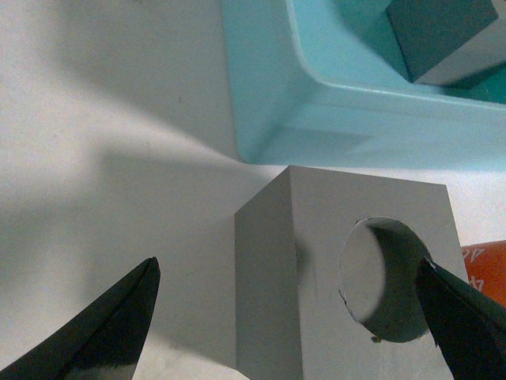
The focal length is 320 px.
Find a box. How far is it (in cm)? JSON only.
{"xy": [333, 243], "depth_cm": 12.4}
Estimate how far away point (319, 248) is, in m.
0.121
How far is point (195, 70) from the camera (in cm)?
22.2
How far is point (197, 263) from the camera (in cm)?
18.3
